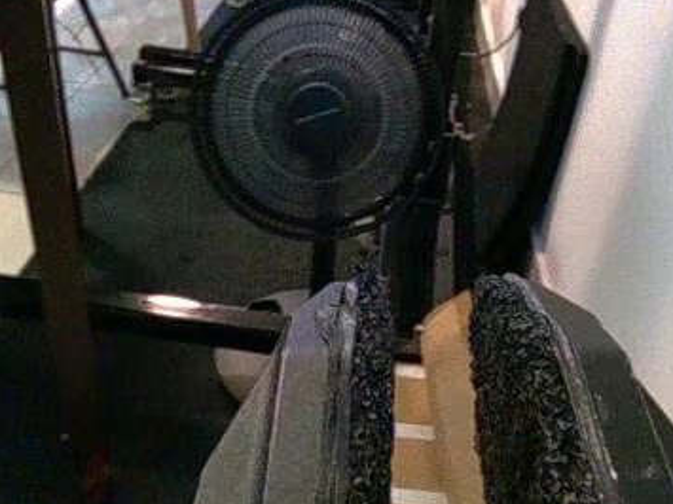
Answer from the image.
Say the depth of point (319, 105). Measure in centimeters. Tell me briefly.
In this image, the depth of point (319, 105) is roughly 99.3 centimeters.
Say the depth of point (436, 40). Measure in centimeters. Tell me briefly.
In this image, the depth of point (436, 40) is roughly 126.7 centimeters.
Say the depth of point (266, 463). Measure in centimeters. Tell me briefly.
In this image, the depth of point (266, 463) is roughly 7.3 centimeters.
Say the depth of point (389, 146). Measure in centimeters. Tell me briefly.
In this image, the depth of point (389, 146) is roughly 100.9 centimeters.
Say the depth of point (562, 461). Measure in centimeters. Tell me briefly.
In this image, the depth of point (562, 461) is roughly 7.4 centimeters.
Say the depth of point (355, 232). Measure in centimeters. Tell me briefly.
In this image, the depth of point (355, 232) is roughly 103.0 centimeters.
